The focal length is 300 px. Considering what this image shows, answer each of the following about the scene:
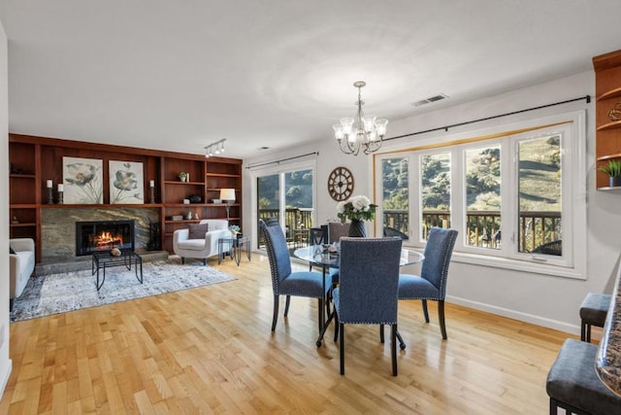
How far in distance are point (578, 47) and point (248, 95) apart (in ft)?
9.11

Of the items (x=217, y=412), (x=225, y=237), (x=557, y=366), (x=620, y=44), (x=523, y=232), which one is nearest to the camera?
(x=557, y=366)

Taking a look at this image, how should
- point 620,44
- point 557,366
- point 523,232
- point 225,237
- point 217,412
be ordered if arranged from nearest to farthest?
1. point 557,366
2. point 217,412
3. point 620,44
4. point 523,232
5. point 225,237

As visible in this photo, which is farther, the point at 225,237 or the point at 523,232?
the point at 225,237

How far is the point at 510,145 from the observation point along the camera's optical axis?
3.23 metres

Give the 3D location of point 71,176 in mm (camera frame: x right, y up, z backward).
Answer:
(-4413, 573, -5613)

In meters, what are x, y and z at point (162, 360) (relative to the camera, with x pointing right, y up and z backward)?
(-1.13, -1.16, -2.32)

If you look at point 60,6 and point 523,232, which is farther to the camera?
point 523,232

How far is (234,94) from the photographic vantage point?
10.4 feet

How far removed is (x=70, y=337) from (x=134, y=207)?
13.1 ft

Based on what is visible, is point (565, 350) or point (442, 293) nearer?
point (565, 350)

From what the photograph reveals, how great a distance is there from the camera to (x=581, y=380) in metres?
1.16

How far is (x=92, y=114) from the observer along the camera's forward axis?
12.5ft

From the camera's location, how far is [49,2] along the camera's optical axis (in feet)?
5.60

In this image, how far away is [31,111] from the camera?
3674mm

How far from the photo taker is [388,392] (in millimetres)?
1905

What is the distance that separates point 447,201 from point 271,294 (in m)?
2.52

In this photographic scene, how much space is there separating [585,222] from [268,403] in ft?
9.76

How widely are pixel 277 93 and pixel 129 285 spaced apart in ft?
11.2

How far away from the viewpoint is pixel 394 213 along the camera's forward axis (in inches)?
169

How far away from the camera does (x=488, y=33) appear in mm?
2018

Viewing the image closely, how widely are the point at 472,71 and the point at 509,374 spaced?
2.37 meters

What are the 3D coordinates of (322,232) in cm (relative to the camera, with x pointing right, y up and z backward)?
(18, -37, -447)
